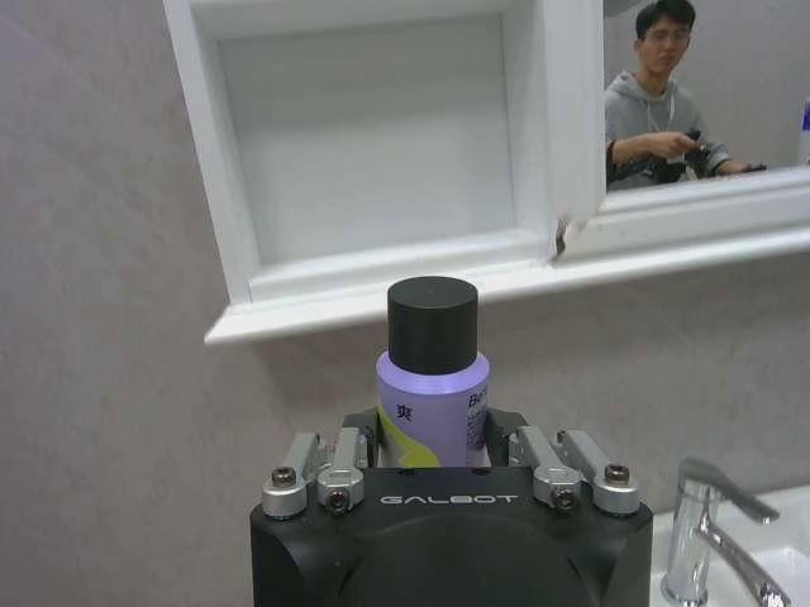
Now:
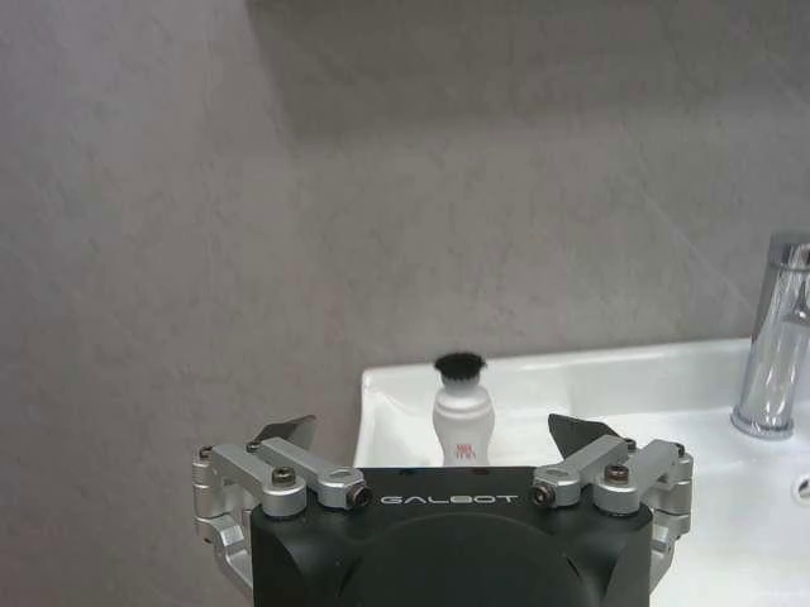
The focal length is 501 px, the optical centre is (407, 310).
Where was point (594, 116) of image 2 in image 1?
[538, 369]
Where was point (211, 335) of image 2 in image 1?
[217, 569]
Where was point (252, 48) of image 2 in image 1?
[244, 343]
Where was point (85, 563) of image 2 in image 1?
out of view
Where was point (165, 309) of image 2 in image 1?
[172, 553]
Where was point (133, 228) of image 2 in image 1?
[139, 492]
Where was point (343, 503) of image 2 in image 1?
moved
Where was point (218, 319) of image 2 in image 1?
[223, 555]
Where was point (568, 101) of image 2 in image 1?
[517, 360]
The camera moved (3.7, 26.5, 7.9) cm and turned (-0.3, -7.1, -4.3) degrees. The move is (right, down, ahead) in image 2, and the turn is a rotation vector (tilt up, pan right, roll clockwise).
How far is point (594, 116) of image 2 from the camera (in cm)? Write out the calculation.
In image 1: (538, 369)
Lens distortion: small
Without the rotation = (538, 369) rotated by (0.3, 7.1, 4.3) degrees = (602, 381)
Shift in y = 381 - 116 = 265 px
Pixels from centre = 381 - 310 = 71 px
Depth = (focal length × move down - pixels from centre × move ahead) / shift = (501 × 26.5 - 71 × 7.9) / 265 = (13276.5 - 560.9) / 265 = 12715.6 / 265 = 48.0 cm
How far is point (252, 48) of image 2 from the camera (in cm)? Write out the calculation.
In image 1: (244, 343)
Lens distortion: small
Without the rotation = (244, 343) rotated by (0.3, 7.1, 4.3) degrees = (308, 330)
Shift in y = 330 - 48 = 282 px
Pixels from centre = 330 - 310 = 20 px
Depth = (focal length × move down - pixels from centre × move ahead) / shift = (501 × 26.5 - 20 × 7.9) / 282 = (13276.5 - 158) / 282 = 13118.5 / 282 = 46.5 cm
